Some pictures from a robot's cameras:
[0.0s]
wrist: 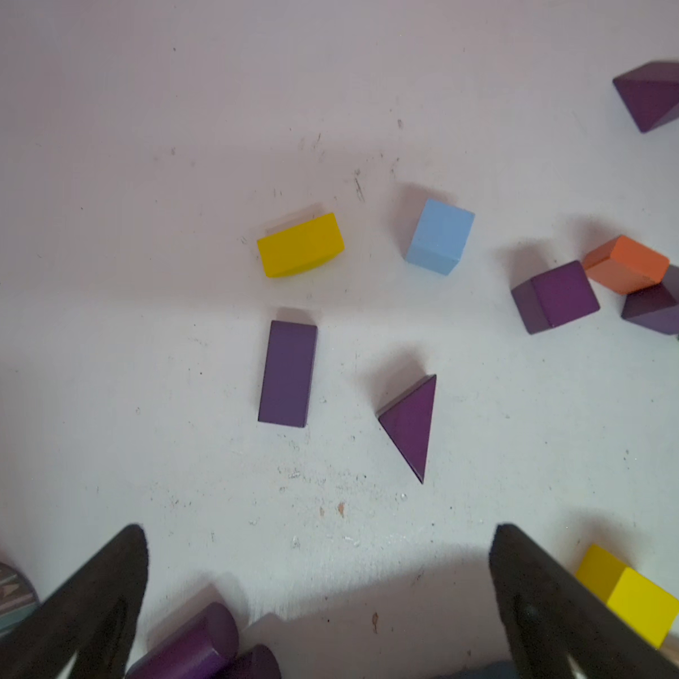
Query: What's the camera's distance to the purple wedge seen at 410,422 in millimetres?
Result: 213 mm
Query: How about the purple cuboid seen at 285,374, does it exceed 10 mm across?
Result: yes
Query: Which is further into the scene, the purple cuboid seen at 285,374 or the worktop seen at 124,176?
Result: the worktop
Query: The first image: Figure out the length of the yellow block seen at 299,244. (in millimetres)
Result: 53 mm
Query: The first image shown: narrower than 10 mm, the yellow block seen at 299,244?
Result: no
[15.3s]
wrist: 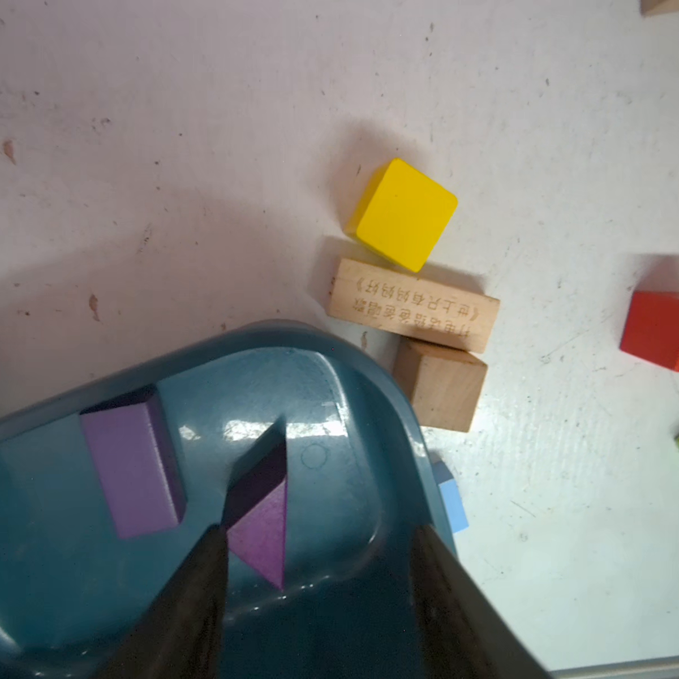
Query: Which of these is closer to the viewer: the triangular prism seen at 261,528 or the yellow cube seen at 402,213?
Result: the yellow cube
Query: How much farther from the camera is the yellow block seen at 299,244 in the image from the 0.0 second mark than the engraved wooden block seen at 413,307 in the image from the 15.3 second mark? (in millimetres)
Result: 81 mm
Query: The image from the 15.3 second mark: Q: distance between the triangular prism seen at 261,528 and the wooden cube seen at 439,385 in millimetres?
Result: 97 mm
